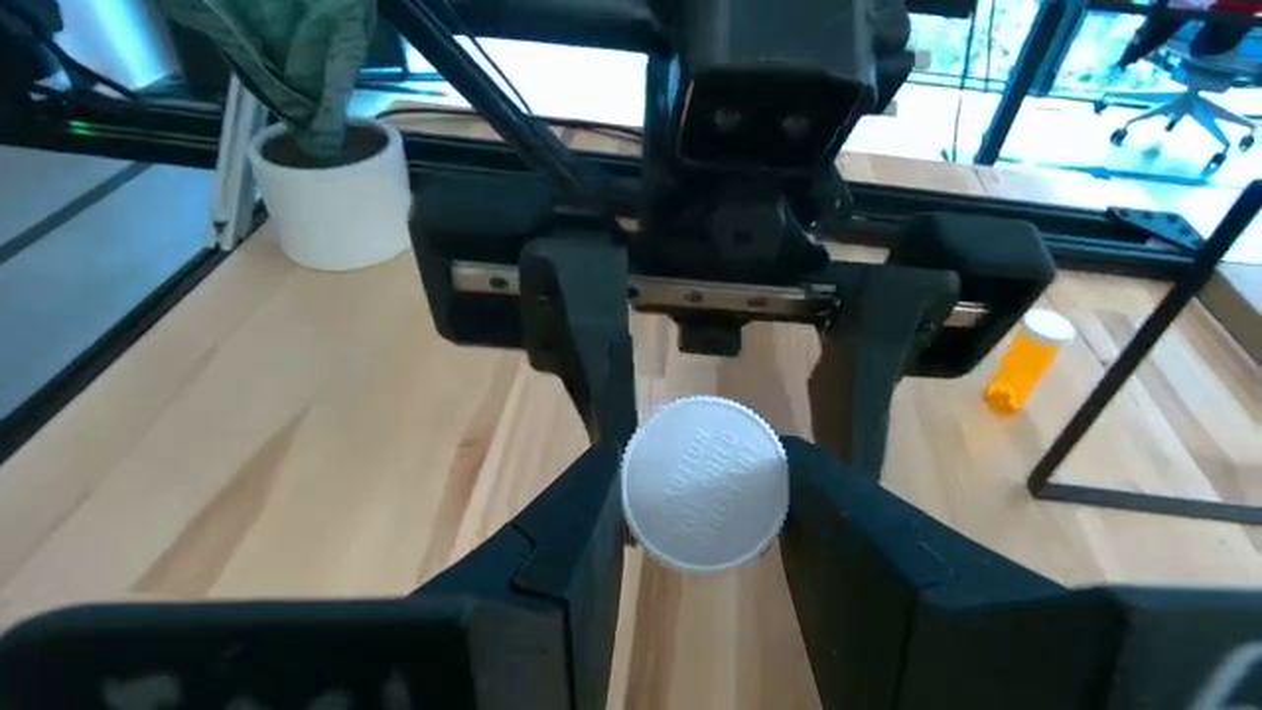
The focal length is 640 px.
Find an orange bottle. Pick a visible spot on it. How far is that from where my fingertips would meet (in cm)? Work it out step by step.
Where the fingertips would meet: at (706, 464), depth ≈ 10.9 cm
Orange bottle: at (1046, 332), depth ≈ 34.8 cm
Forward = object depth − fingertip depth = 34.8 − 10.9 = 23.9 cm
Right of the fingertips ≈ 20.9 cm
Down from the fingertips ≈ -3.1 cm
Distance = √(forward² + right² + down²) = √(23.9² + 20.9² + (-3.1)²) = 31.9 cm
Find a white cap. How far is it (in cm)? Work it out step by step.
Location: (702, 456)
Opposite edges: (704, 397), (704, 570)
Size in the image = 570 − 397 = 173 px
Physical size ≈ 2.5 cm
Distance = focal length × physical size / size in the image = 640 × 2.5 / 173 = 9.2 cm
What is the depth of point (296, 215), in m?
0.414
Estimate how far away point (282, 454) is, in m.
0.323
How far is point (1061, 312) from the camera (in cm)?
46.2
